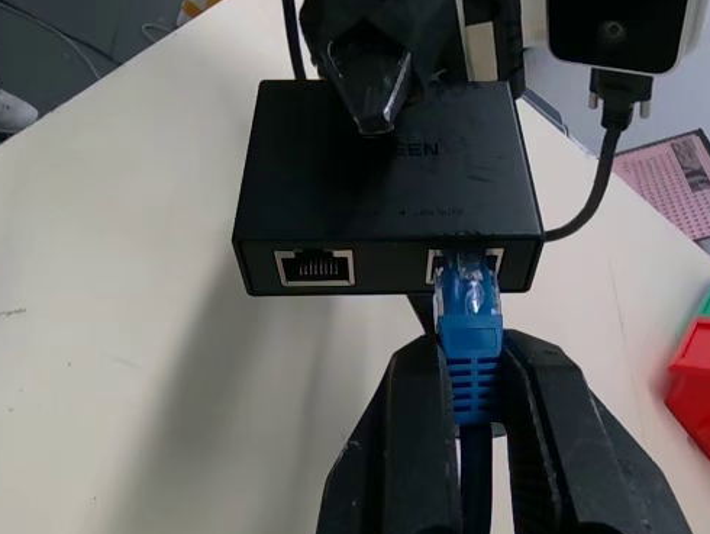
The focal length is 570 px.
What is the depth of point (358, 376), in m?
0.260
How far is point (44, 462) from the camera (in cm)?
16.4
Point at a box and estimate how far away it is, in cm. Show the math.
Position in the image: (391, 169)
Endpoints: (241, 187), (533, 187)
Span in pixels = 533 - 241 = 292 px
Physical span ≈ 5.9 cm
Depth = focal length · physical span / span in pixels = 570 · 5.9 / 292 = 11.5 cm
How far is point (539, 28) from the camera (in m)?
0.162
